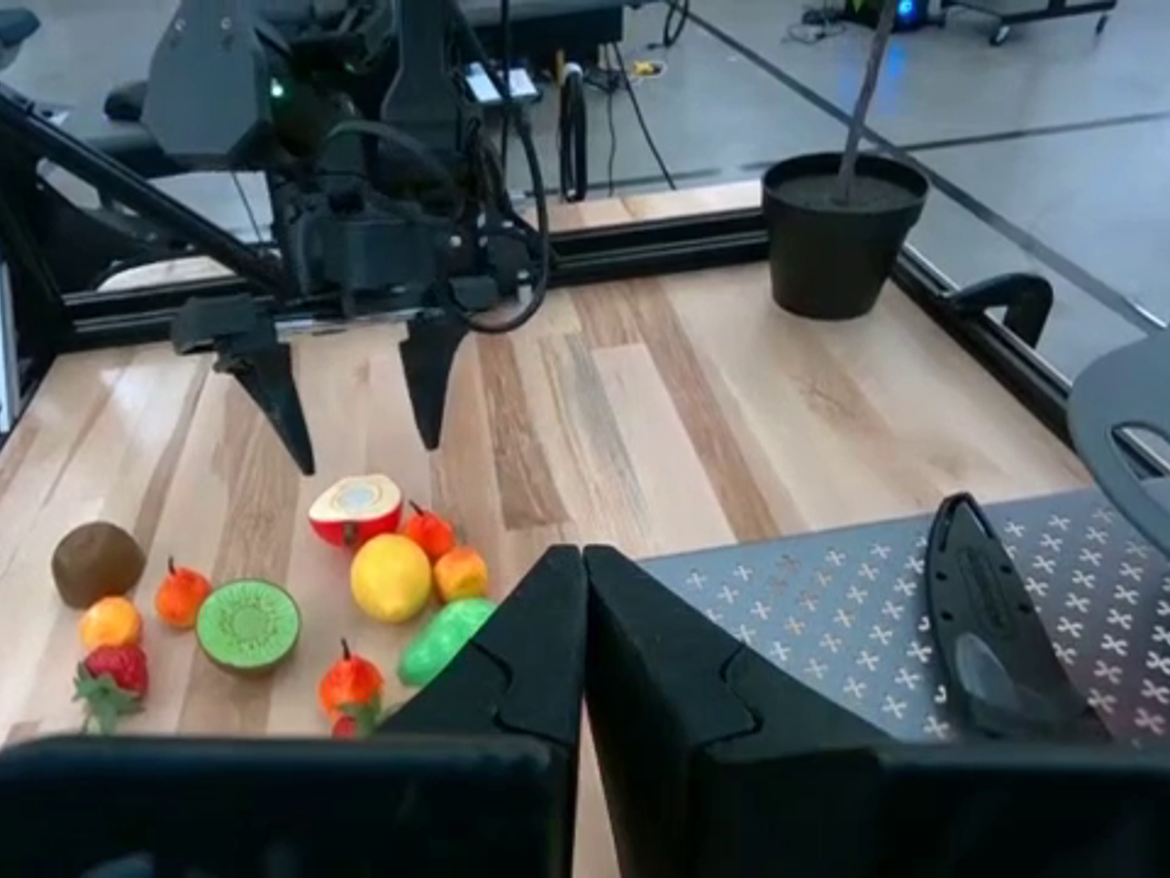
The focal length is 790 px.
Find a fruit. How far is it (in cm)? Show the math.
Pixel: (391, 569)
Opposite edges: (391, 535), (391, 620)
Size in pixels = 620 − 535 = 85 px
Physical size ≈ 4.5 cm
Depth = focal length × physical size ÷ size in pixels = 790 × 4.5 ÷ 85 = 41.8 cm
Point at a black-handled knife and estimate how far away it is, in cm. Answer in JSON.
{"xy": [1020, 698], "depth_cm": 20.8}
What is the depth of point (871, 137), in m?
3.317
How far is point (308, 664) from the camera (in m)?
0.417
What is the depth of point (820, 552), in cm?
27.0
